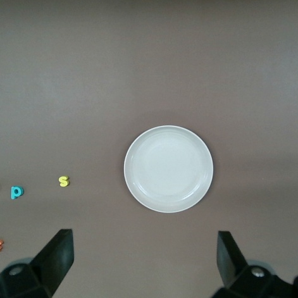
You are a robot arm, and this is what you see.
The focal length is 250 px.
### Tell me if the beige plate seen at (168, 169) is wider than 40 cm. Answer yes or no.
No.

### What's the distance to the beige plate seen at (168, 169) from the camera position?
22.1 in.

